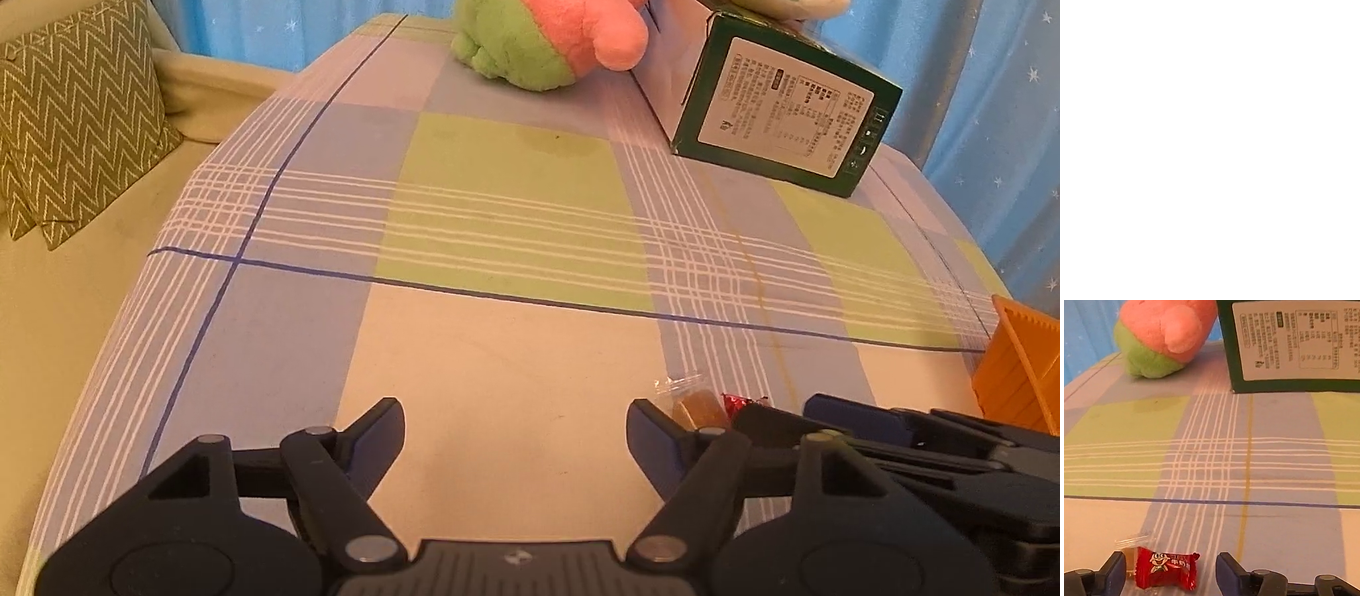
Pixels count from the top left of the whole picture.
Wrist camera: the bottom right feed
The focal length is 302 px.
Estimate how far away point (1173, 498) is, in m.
0.24
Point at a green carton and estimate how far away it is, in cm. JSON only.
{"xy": [1309, 340], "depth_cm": 27.1}
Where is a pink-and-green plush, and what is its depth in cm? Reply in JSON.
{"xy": [1166, 330], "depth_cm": 34.7}
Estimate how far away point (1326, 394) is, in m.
0.30
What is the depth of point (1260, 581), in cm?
9.6
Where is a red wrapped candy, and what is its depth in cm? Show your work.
Location: (1165, 567)
Opposite edges: (1135, 567), (1196, 573)
Apparent size = √((1196 - 1135)² + (573 - 567)²) = 61 px
Physical size ≈ 3.7 cm
Distance = focal length × physical size / apparent size = 302 × 3.7 / 61 = 18.3 cm
